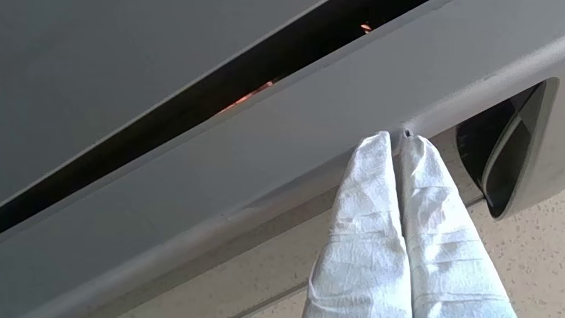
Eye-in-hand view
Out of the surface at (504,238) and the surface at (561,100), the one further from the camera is the surface at (504,238).
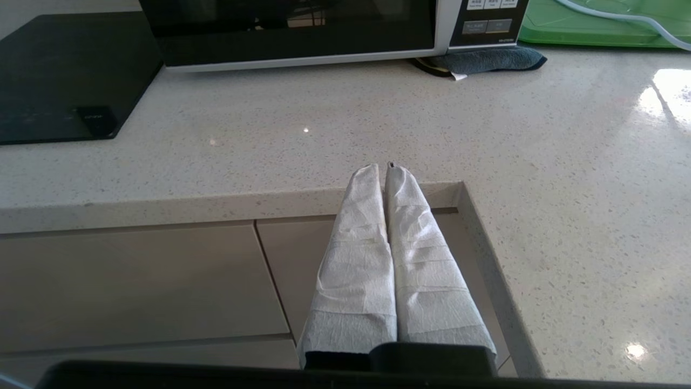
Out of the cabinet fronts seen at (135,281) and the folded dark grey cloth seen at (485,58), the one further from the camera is the folded dark grey cloth.
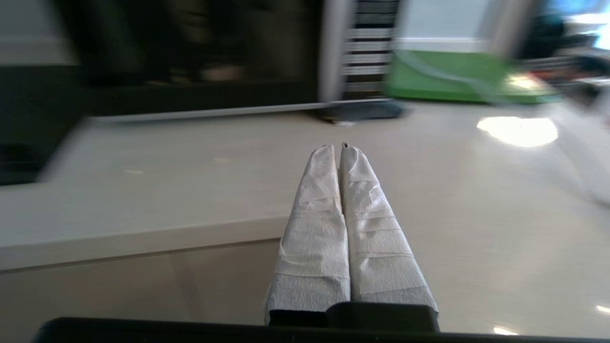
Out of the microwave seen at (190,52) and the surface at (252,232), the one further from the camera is the microwave seen at (190,52).
